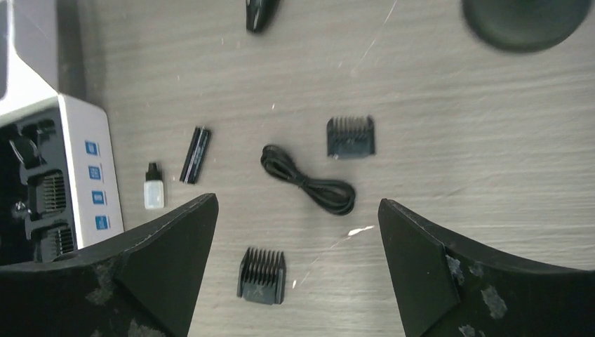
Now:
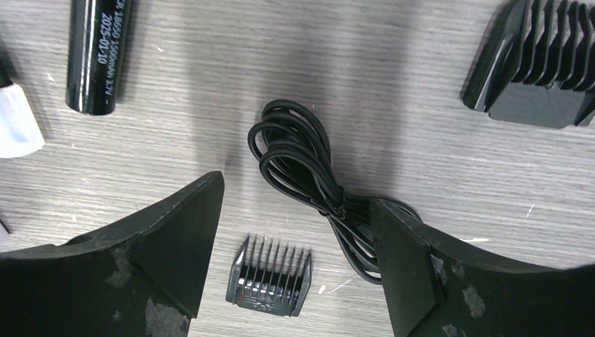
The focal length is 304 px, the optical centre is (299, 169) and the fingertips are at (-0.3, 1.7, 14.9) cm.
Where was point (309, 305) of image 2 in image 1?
[289, 301]
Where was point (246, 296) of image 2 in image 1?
[247, 291]
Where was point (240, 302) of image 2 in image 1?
[244, 296]
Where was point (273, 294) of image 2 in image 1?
[263, 287]
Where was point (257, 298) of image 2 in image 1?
[253, 292]
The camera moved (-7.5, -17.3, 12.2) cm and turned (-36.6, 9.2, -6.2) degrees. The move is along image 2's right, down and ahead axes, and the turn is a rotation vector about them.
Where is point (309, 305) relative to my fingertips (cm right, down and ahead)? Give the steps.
Match in image 1: (289, 301)
Lens distortion: small
Corrected for the turn = (289, 301) rotated by (36.6, -9.2, 6.2) degrees = (237, 94)
Parallax in y = 94 - 305 = -211 px
Pixels from centre = 94 - 169 = -75 px
Depth = (focal length * move down - pixels from centre * move ahead) / parallax = (304 * (-17.3) - (-75) * 12.2) / (-211) = (-5259.2 - (-915)) / (-211) = -4344.2 / (-211) = 20.6 cm
Right of the camera = (x - centre x) * depth / focal length = (309 - 299) * 20.6 / 304 = 0.7 cm
Down from the camera = (y - centre y) * depth / focal length = (305 - 169) * 20.6 / 304 = 9.2 cm
Offset = (right, down, depth) - fingertips = (0.7, 9.2, 20.6) - (-0.3, 1.7, 14.9) = (1.0, 7.5, 5.7) cm
If I closed now, would that point be between the fingertips? no
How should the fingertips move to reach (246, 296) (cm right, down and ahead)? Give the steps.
Match in image 1: (247, 291)
Lens distortion: small
Corrected for the turn = (247, 291) rotated by (36.6, -9.2, 6.2) degrees = (194, 81)
Parallax in y = 81 - 296 = -215 px
Pixels from centre = 81 - 169 = -88 px
Depth = (focal length * move down - pixels from centre * move ahead) / parallax = (304 * (-17.3) - (-88) * 12.2) / (-215) = (-5259.2 - (-1073.6)) / (-215) = -4185.6 / (-215) = 19.5 cm
Right of the camera = (x - centre x) * depth / focal length = (246 - 299) * 19.5 / 304 = -3.4 cm
Down from the camera = (y - centre y) * depth / focal length = (296 - 169) * 19.5 / 304 = 8.1 cm
Offset = (right, down, depth) - fingertips = (-3.4, 8.1, 19.5) - (-0.3, 1.7, 14.9) = (-3.1, 6.4, 4.6) cm
If I closed now, would that point be between the fingertips? no
